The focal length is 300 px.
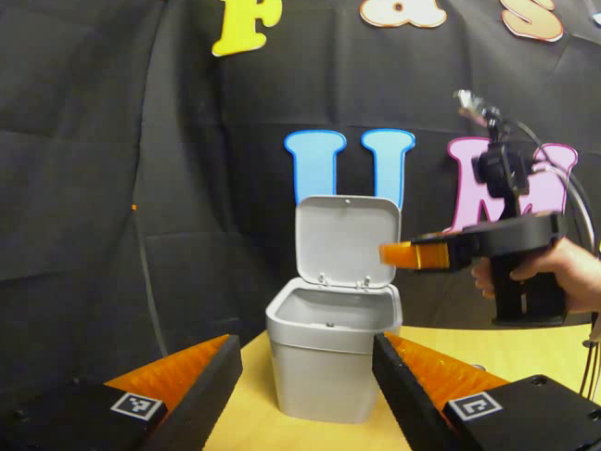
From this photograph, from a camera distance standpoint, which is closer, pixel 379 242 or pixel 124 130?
pixel 379 242

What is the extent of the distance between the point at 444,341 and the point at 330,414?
440 millimetres

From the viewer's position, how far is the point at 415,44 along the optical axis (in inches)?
23.05

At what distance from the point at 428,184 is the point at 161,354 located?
40.03 inches

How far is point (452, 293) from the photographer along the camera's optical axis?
75.8 centimetres

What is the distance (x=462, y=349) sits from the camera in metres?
0.69

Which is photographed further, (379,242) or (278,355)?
(379,242)

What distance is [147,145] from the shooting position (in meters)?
0.77

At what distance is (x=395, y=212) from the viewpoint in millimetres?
512

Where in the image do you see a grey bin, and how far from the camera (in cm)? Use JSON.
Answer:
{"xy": [326, 353], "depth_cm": 41.4}

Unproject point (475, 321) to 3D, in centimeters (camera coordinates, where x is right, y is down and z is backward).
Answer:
(53.4, 35.0, -76.3)

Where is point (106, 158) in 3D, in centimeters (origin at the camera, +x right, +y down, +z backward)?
(-53.5, -19.7, -67.0)

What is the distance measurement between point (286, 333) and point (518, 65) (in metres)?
0.87

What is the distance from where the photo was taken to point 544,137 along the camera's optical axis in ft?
1.73

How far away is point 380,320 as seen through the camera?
562 mm

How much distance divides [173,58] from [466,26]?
87.8cm

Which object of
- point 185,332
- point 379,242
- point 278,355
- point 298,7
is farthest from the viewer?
point 185,332

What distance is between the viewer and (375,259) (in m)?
0.56
